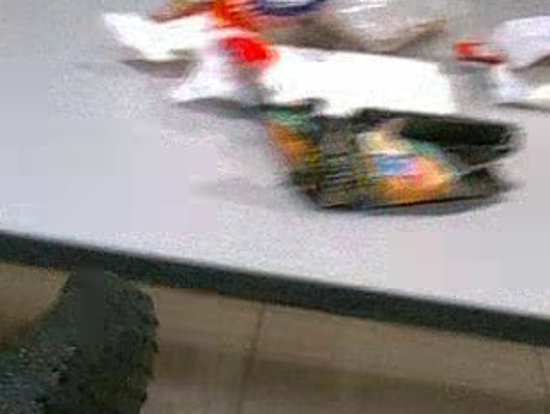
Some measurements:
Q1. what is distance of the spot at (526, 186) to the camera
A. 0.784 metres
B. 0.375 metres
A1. B

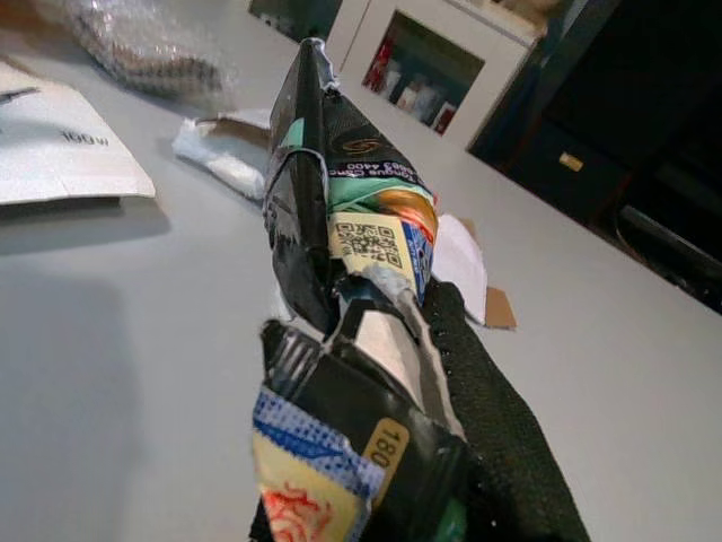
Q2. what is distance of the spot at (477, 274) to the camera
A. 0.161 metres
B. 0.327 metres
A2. B

